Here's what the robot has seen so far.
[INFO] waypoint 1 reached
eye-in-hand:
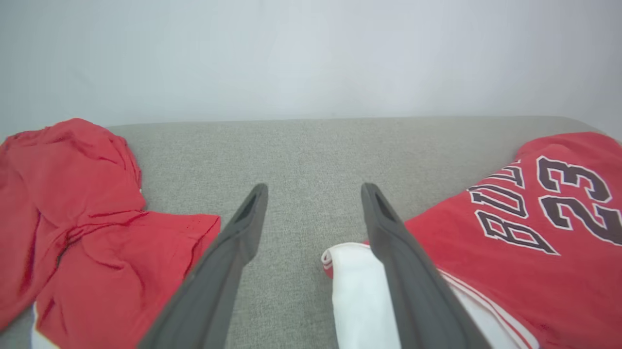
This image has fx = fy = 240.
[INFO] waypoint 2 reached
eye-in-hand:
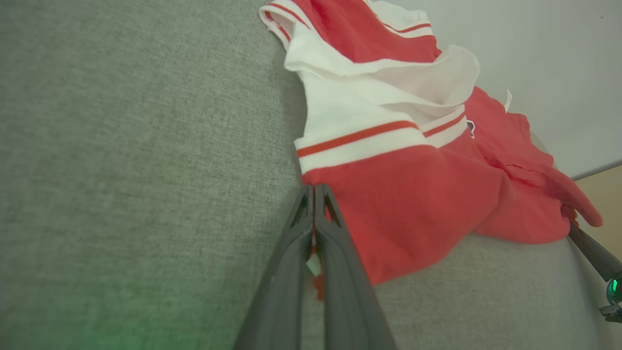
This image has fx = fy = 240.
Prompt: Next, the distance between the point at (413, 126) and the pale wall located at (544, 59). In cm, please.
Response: 66.7

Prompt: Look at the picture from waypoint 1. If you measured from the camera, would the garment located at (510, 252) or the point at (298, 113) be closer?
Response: garment located at (510, 252)

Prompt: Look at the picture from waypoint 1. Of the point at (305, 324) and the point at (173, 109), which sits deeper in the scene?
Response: point at (173, 109)

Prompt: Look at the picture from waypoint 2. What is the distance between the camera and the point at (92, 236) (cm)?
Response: 6.9

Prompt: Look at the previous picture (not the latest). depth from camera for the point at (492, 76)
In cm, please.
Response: 54.4

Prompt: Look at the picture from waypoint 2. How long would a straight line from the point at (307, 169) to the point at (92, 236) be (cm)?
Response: 8.1

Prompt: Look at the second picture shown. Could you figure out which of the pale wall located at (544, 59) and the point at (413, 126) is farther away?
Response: pale wall located at (544, 59)

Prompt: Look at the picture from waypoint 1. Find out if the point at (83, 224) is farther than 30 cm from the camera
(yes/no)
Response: No

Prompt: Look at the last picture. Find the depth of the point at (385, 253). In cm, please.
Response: 10.6

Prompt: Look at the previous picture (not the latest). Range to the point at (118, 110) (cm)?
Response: 44.3

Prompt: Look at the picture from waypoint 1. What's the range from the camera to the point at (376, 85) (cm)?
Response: 51.1

